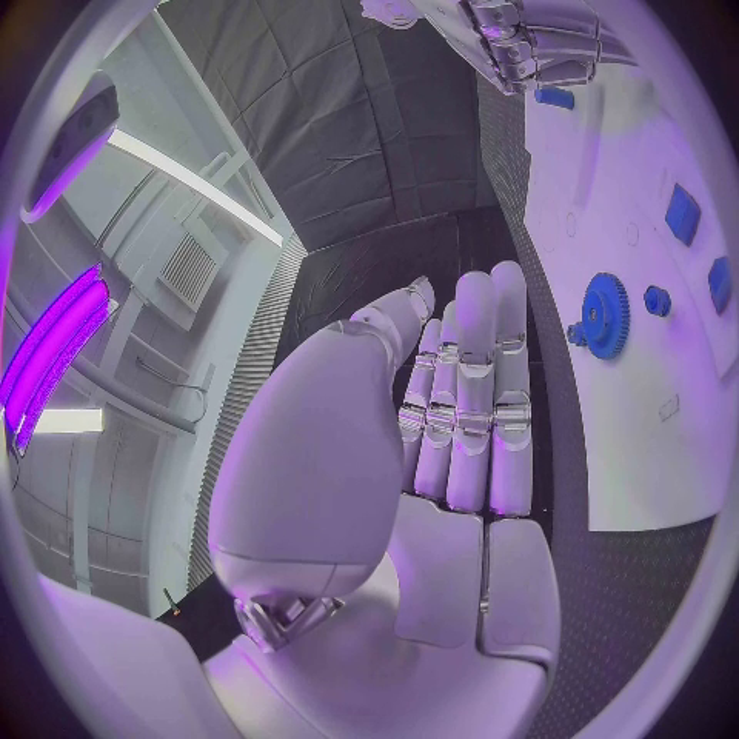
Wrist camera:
**I want to know how far the surface at 339,256 is from the camera.**
1.28 metres

**How far into the scene is the surface at 188,296, counting from the camera?**
1.38 metres

**The surface at 227,356 or the surface at 414,162: which one is nearer the camera?**
The surface at 414,162

**Of the surface at 524,193 and the surface at 237,234, which is a longer way from the camera?**
The surface at 237,234

**How far from the surface at 414,162 is the surface at 524,193?**
0.89 metres

